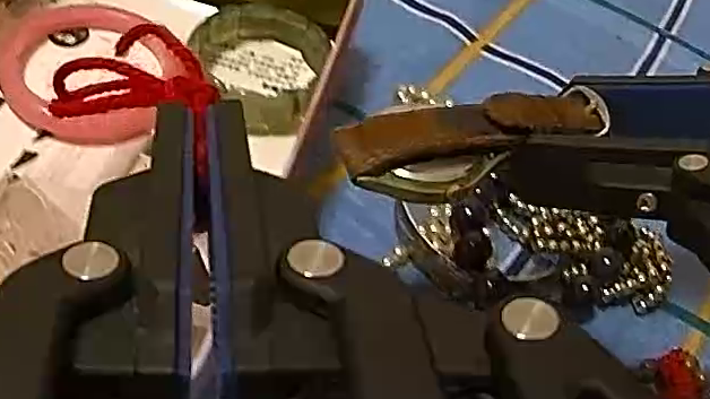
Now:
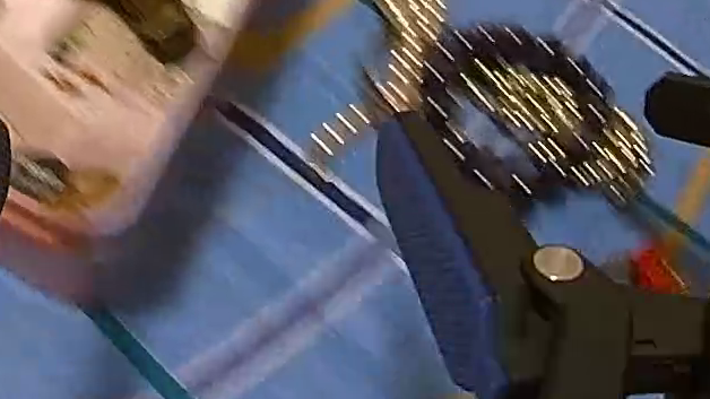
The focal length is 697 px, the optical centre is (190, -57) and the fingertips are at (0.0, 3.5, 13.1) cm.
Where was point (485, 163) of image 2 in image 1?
[518, 291]
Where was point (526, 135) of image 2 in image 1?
[555, 258]
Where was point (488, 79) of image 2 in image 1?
[520, 211]
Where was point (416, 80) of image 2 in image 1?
[452, 219]
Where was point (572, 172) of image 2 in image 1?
[597, 288]
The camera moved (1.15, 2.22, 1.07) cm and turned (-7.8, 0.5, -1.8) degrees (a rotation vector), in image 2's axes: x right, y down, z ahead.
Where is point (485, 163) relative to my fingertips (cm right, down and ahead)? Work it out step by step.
Same point in image 1: (518, 291)
Lens distortion: too large to triangulate
Depth by eye ≈ 19.3 cm
Right of the camera ≈ 9.1 cm
Down from the camera ≈ 6.8 cm
From the fingertips = (right, down, depth) - fingertips = (9.1, 6.8, 19.3) - (0.0, 3.5, 13.1) = (9.1, 3.3, 6.2) cm
Between the fingers? no
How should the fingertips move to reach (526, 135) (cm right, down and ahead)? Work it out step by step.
Same point in image 1: (555, 258)
Lens distortion: too large to triangulate
Depth by eye ≈ 20.6 cm
Right of the camera ≈ 11.2 cm
Down from the camera ≈ 6.4 cm
From the fingertips = (right, down, depth) - fingertips = (11.2, 6.4, 20.6) - (0.0, 3.5, 13.1) = (11.2, 2.9, 7.5) cm
Between the fingers? no
